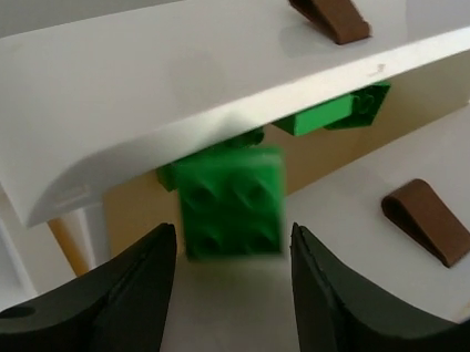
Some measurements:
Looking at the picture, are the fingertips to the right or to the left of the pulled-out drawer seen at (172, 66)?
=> right
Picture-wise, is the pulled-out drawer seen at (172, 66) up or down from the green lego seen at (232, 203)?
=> up
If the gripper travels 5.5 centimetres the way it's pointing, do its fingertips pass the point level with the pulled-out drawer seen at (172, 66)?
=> yes
